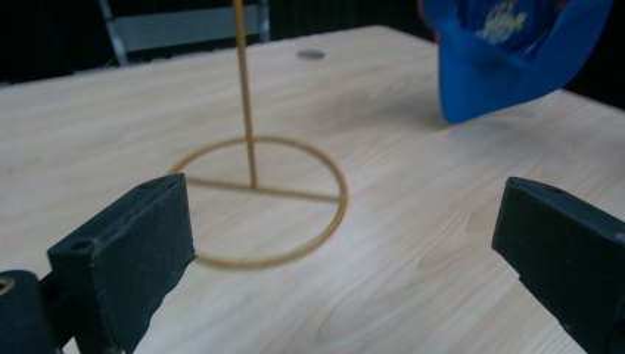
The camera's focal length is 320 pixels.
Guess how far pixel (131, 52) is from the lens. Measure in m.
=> Estimated at 1.524 metres.
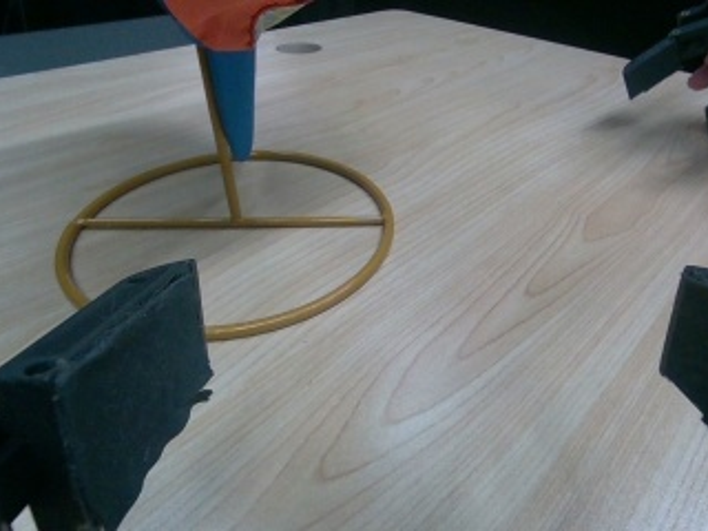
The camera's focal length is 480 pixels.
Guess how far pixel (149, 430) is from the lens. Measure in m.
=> Estimated at 0.075 metres.
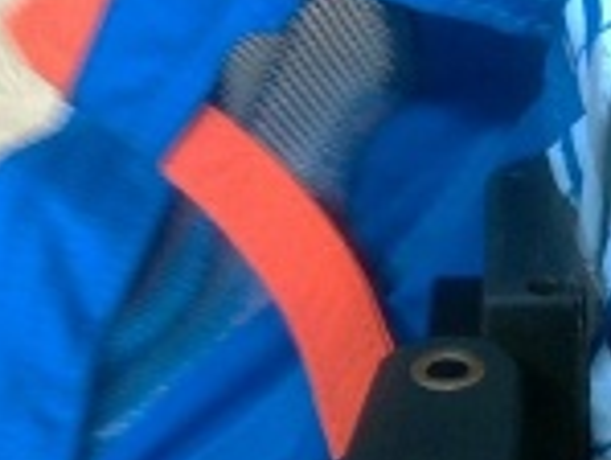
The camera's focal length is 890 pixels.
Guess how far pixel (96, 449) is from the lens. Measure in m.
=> Estimated at 0.157 metres.
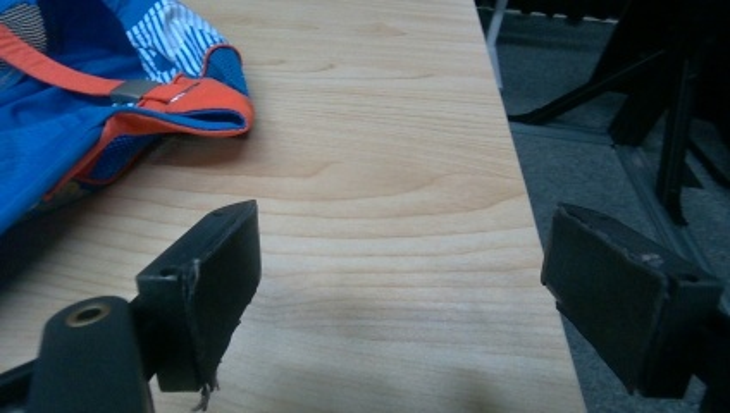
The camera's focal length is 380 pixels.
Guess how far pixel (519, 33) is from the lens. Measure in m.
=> Estimated at 1.786 metres.
